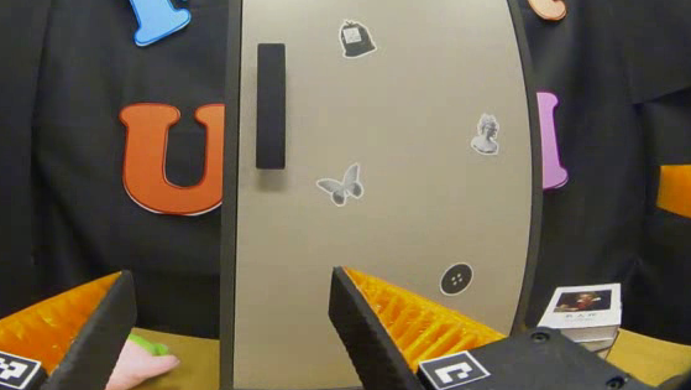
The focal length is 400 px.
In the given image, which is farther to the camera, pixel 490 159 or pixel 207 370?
pixel 207 370

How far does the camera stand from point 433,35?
0.411 m

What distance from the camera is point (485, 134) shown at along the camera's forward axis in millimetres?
424

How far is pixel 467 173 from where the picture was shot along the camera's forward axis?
42.4cm

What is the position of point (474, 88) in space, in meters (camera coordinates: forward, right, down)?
(0.420, 0.151, -0.126)

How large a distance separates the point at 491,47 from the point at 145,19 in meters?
0.831

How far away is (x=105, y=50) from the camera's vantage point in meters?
0.781

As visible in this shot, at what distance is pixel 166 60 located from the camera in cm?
81.2

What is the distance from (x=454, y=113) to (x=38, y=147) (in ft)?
2.997

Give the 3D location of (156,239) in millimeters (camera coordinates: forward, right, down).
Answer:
(809, -408, 130)

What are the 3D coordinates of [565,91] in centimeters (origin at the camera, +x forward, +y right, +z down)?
(98.4, 65.1, -27.9)

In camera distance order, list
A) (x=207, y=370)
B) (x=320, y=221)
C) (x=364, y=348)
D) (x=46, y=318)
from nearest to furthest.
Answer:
(x=46, y=318), (x=364, y=348), (x=320, y=221), (x=207, y=370)

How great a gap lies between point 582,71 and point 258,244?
3.598ft

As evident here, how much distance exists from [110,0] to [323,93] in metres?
0.822

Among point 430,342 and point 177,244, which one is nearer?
point 430,342

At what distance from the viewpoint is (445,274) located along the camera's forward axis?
0.433m

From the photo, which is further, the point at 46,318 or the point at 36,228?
the point at 36,228

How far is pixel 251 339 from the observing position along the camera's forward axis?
0.413m

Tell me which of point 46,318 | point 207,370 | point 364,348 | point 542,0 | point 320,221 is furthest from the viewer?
point 542,0

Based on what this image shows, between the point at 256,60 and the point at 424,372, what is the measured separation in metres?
0.380

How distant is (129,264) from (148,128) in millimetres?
369

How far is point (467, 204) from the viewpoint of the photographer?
0.427m

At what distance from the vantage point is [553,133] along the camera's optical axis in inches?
36.81
